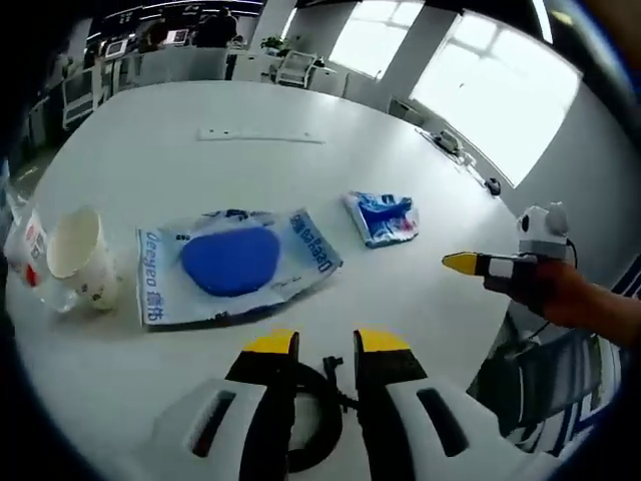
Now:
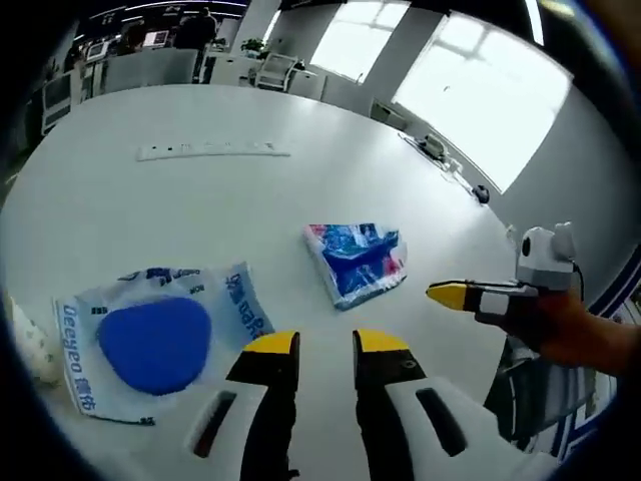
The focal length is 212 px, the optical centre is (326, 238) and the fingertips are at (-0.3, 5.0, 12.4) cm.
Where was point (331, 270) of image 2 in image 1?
[363, 218]
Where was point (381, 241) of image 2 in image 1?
[398, 204]
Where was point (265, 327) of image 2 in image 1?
[322, 244]
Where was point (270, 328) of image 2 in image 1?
[327, 245]
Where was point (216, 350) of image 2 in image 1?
[284, 263]
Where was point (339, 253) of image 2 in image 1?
[369, 206]
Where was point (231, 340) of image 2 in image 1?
[296, 255]
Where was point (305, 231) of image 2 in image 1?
[342, 195]
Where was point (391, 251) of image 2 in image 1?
[405, 213]
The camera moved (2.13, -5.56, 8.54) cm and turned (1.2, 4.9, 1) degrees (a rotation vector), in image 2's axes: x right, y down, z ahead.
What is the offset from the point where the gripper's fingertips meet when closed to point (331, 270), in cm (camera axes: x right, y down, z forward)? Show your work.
Same point in image 1: (363, 218)
Lens distortion: small
With the camera's turn undone = (363, 218) rotated by (-1.2, -4.9, -1) degrees = (344, 222)
Parallax in y = 222 - 270 = -48 px
Pixels from centre = 222 - 238 = -16 px
Depth = (focal length * move down - pixels from centre * move ahead) / parallax = (212 * (-5.56) - (-16) * 8.54) / (-48) = (-1178.72 - (-136.64)) / (-48) = -1042.08 / (-48) = 21.7 cm
Right of the camera = (x - centre x) * depth / focal length = (331 - 326) * 21.7 / 212 = 0.5 cm
Down from the camera = (y - centre y) * depth / focal length = (270 - 238) * 21.7 / 212 = 3.3 cm
From the fingertips = (right, down, depth) - fingertips = (0.5, 3.3, 21.7) - (-0.3, 5.0, 12.4) = (0.8, -1.7, 9.3) cm
Would closing now pinch that exact spot? no
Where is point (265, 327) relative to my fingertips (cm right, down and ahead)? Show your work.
Same point in image 1: (322, 244)
Lens distortion: too large to triangulate
Depth by eye ≈ 14.6 cm
Right of the camera ≈ -4.6 cm
Down from the camera ≈ 6.7 cm
From the fingertips = (right, down, depth) - fingertips = (-4.6, 6.7, 14.6) - (-0.3, 5.0, 12.4) = (-4.3, 1.7, 2.2) cm
Would closing now pinch that exact spot? no
